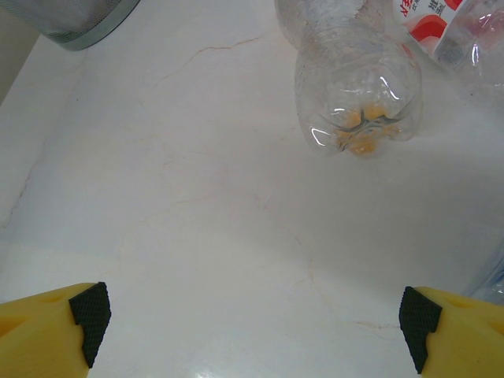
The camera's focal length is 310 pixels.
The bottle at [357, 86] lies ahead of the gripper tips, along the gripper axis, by 99 mm.
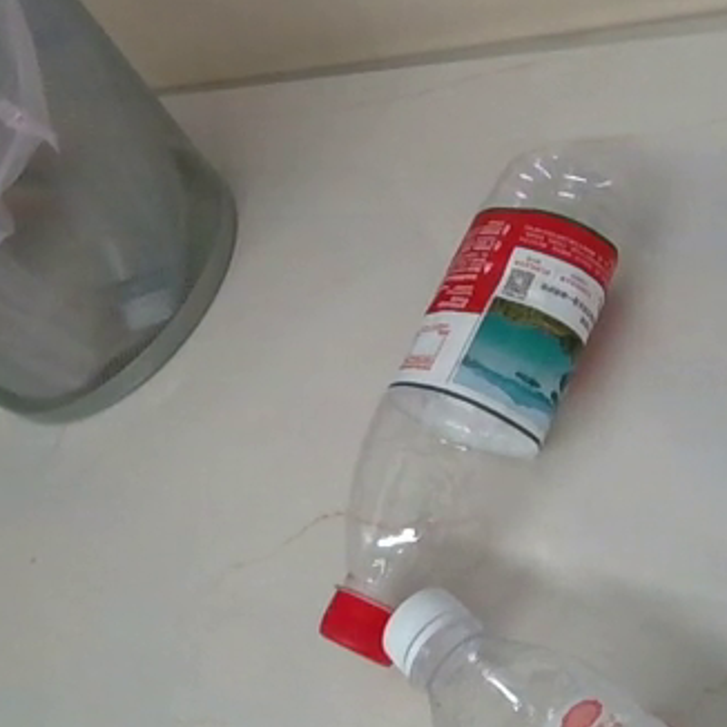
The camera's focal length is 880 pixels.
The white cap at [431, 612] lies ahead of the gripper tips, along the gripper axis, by 168 mm.
